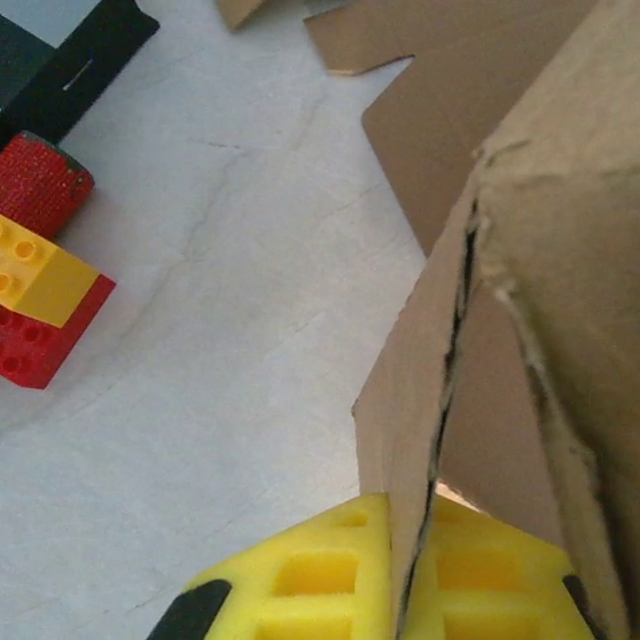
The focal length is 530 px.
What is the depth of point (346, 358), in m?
0.28
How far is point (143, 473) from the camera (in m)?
0.26
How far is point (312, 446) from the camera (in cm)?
26.5
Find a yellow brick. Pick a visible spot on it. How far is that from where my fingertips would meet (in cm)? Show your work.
Where the fingertips would meet: pixel (394, 522), depth ~ 9.3 cm
Yellow brick: pixel (20, 271), depth ~ 21.4 cm
Forward = object depth - fingertip depth = 21.4 - 9.3 = 12.1 cm
Right of the fingertips ~ -15.3 cm
Down from the fingertips ~ -5.7 cm
Total distance = sqrt(forward**2 + right**2 + down**2) = sqrt(12.1**2 + (-15.3)**2 + (-5.7)**2) = 20.3 cm
